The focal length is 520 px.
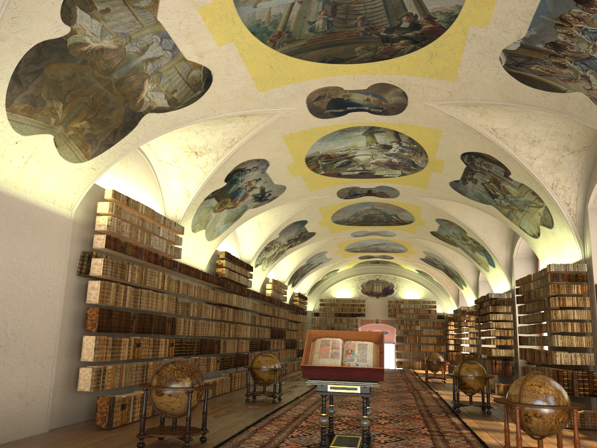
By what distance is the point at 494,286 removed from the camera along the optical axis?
917 inches

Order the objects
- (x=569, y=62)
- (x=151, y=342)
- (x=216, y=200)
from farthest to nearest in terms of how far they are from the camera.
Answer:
(x=216, y=200) > (x=151, y=342) > (x=569, y=62)

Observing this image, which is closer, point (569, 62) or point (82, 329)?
point (569, 62)

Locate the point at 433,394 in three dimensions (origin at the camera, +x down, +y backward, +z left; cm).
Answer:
(572, -1846, -482)

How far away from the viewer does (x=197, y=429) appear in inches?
353

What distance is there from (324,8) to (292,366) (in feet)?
75.0

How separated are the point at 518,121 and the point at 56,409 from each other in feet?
38.1

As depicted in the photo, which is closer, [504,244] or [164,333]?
[164,333]

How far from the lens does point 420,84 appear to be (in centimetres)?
1135

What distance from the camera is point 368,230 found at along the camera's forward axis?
27017 mm

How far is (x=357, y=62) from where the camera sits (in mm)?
10771

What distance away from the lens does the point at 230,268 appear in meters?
18.9

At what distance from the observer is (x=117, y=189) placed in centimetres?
1226

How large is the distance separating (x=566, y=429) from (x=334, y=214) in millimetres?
13395

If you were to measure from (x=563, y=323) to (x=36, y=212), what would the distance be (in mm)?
11800

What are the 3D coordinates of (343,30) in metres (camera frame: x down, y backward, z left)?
(-3.81, -9.65, -0.84)

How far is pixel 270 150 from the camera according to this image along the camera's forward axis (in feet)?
48.2

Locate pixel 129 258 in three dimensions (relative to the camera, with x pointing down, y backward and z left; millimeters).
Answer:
(564, -11982, 3912)

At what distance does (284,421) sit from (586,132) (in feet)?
30.9

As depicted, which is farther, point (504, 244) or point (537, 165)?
point (504, 244)

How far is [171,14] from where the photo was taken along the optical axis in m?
8.45

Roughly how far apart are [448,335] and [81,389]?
3132 centimetres

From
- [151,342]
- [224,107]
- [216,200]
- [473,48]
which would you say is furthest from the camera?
[216,200]
